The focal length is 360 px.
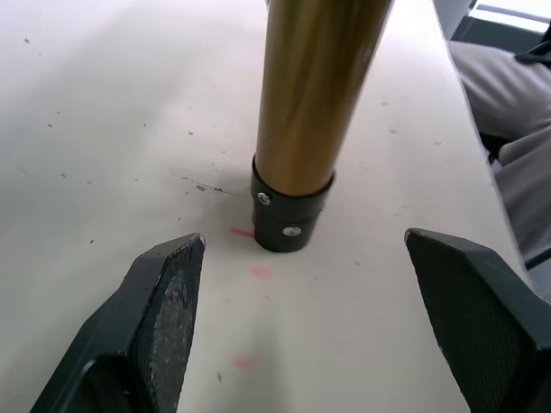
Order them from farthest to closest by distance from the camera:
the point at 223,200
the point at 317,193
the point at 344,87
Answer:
1. the point at 223,200
2. the point at 317,193
3. the point at 344,87

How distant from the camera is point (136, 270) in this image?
7.1cm

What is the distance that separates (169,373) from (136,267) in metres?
0.022

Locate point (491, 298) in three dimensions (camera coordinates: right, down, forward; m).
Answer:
(0.040, 0.017, 0.066)

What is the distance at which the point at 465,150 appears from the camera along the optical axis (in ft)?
0.737

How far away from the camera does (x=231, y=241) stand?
14.9cm

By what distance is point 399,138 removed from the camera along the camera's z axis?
8.65 inches

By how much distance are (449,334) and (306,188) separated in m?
0.060

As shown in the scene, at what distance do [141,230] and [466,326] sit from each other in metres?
0.120

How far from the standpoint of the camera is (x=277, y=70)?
9.3 cm

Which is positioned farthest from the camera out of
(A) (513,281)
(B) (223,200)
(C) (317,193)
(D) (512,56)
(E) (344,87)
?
(D) (512,56)

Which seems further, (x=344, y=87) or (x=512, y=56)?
(x=512, y=56)

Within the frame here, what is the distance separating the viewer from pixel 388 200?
180 millimetres

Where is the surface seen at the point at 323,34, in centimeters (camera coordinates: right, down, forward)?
(1.1, -3.9, 8.0)

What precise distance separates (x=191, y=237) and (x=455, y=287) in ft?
0.219

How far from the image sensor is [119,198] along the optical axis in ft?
0.506

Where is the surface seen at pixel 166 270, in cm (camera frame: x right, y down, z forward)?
(-2.2, 1.3, 7.2)

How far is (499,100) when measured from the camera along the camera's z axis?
0.826 metres

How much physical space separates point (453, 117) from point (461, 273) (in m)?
0.206

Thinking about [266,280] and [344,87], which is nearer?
[344,87]

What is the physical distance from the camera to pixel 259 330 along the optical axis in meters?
0.126

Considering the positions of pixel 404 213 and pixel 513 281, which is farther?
pixel 404 213

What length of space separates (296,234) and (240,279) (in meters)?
0.028
